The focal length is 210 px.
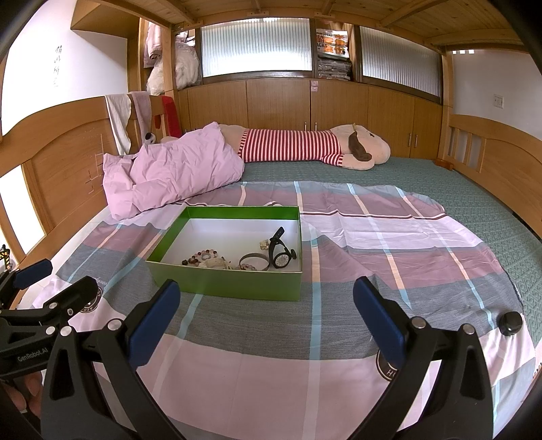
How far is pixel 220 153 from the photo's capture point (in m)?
0.747

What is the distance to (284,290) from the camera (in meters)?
0.318

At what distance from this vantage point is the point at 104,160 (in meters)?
0.581

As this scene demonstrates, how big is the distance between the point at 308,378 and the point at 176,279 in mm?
268

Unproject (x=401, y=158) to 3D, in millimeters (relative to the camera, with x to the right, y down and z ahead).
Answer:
(877, -408, 1127)

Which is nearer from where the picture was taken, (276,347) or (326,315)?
(276,347)

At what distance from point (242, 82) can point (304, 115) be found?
425mm

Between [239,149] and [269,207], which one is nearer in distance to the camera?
[269,207]

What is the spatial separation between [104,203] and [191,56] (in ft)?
3.403

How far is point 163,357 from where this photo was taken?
23.4 cm

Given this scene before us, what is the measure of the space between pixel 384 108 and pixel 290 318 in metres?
1.363

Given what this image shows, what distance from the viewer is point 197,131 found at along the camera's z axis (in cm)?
79.4

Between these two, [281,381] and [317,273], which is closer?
[281,381]

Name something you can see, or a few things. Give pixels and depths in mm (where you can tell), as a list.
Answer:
- small black knob [512, 323]
- green box [233, 282]: 318 mm
- checked bedspread [338, 243]: 447 mm

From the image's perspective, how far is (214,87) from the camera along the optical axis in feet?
3.483

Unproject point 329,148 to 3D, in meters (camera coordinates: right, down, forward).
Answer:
(0.309, -0.366, 0.981)

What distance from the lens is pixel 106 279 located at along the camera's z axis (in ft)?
1.183

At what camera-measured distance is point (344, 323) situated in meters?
0.285
